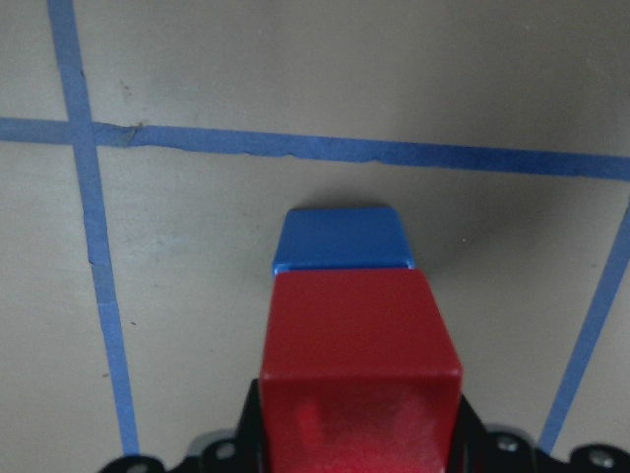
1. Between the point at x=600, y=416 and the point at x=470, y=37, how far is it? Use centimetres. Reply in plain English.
Straight-line distance, the point at x=470, y=37 to the point at x=600, y=416: 21.3 cm.
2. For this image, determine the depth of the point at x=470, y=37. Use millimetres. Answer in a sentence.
From the lens, the point at x=470, y=37 is about 172 mm away.
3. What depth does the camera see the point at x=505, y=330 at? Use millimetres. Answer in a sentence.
The distance between the lens and the point at x=505, y=330 is 227 mm.
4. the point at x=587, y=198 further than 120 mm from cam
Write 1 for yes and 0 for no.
1
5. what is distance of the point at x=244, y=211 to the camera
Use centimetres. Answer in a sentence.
The range from the camera to the point at x=244, y=211 is 20.4 cm.
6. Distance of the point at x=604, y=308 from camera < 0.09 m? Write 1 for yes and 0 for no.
0
